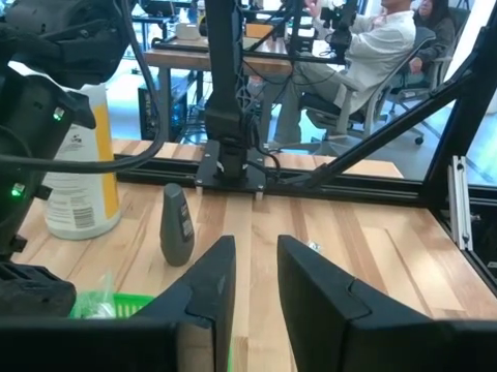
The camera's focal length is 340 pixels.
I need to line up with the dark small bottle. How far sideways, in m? My estimate is 0.075 m left.
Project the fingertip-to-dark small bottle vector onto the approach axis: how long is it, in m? It's 0.273 m.
